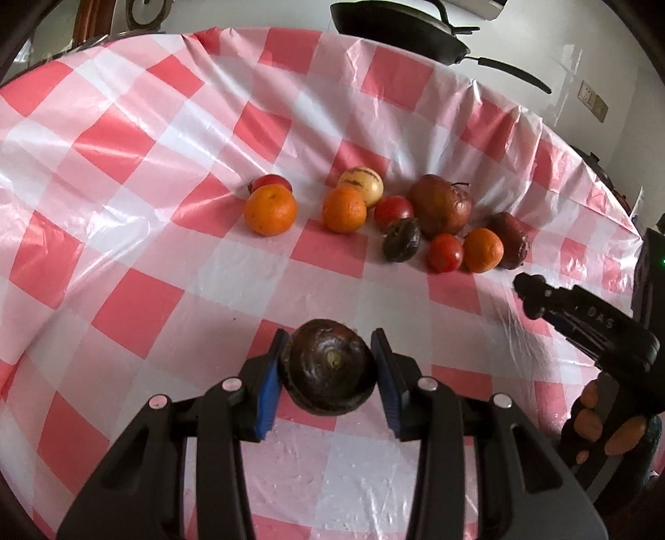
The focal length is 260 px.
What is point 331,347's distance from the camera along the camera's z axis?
10.0 cm

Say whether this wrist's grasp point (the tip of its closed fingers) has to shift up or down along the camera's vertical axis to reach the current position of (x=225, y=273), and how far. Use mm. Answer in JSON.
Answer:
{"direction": "up", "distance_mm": 35}

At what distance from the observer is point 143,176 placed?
145mm

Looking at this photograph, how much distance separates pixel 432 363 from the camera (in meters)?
0.153

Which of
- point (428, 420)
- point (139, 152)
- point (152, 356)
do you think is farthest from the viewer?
point (139, 152)

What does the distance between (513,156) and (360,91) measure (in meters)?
0.170

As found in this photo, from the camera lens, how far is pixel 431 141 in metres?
0.221

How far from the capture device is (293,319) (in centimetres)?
15.5

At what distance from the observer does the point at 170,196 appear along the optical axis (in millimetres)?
173

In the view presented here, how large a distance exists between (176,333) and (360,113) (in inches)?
9.54

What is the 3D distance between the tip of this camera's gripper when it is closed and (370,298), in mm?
60

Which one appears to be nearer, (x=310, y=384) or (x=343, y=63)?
(x=310, y=384)

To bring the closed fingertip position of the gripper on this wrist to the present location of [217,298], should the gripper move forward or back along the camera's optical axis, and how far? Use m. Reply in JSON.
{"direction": "forward", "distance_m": 0.022}

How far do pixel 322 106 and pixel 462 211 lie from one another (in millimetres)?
171

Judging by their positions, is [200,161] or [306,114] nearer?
[200,161]

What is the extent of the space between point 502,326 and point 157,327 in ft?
0.878

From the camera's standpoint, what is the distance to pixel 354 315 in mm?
168

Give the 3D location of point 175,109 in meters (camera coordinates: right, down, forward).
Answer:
(-0.134, -0.142, 0.156)

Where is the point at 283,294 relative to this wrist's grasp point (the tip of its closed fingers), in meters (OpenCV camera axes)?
(-0.032, -0.021, 0.036)

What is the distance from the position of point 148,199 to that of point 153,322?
100 millimetres

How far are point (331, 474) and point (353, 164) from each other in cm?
26.0

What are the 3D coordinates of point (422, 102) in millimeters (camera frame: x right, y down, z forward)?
(88, -164, 195)

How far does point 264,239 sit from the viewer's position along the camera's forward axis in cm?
19.7

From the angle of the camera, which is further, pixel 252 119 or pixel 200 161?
pixel 252 119

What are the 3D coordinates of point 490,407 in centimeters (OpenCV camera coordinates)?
(5.1, 4.3, 6.3)

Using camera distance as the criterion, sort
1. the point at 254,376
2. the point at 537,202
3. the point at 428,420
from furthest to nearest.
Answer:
the point at 537,202
the point at 254,376
the point at 428,420

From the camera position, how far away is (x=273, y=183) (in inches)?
8.20
